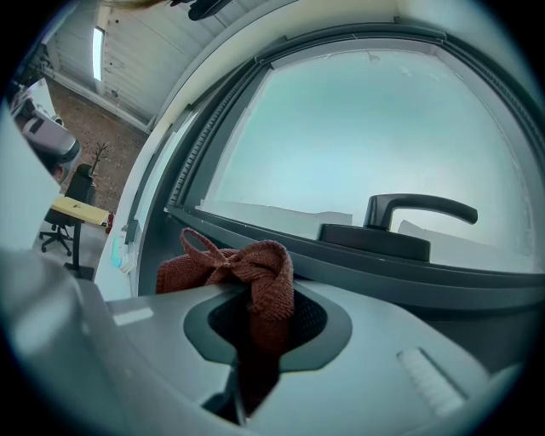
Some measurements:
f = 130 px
Camera distance of the frame rail located at <357, 259>? Tell me briefly.
Somewhere near 3.4 in.
Checking: how far is the cloth located at <247, 270> from my camera right now? Tell me briefly.
Somewhere near 3.2 in.
depth of the surface at <373, 157>
Tell me briefly.
Its depth is about 6.0 in.
What's the camera depth reading for the surface at <304, 120>? Tell me briefly.
I'd say 9.5 in.
Identify the one closer to the camera: the surface at <169, 174> or the surface at <232, 140>. Tell me briefly.
The surface at <169, 174> is nearer.
